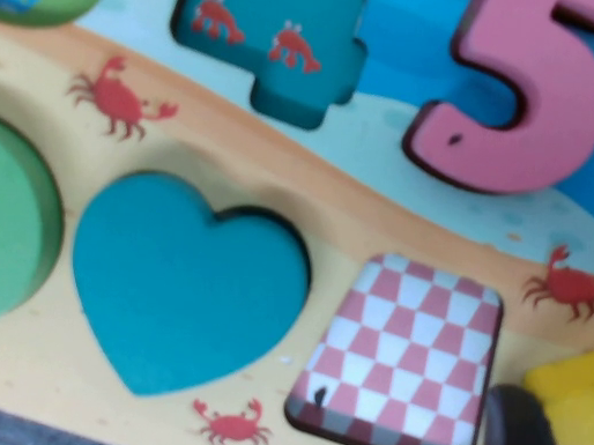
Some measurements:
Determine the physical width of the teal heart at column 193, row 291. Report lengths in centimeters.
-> 2.9 centimeters
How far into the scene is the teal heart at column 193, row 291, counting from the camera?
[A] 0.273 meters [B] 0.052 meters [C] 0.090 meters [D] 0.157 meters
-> C
